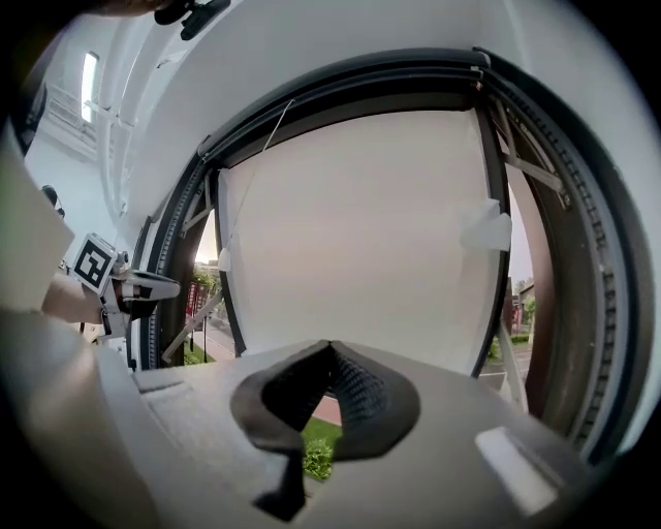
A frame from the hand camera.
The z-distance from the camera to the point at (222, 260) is 49.8 centimeters.
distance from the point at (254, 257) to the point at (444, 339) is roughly 56.7 centimeters
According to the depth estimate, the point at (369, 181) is 31.5 centimeters from the camera.
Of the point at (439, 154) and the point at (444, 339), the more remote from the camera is the point at (444, 339).
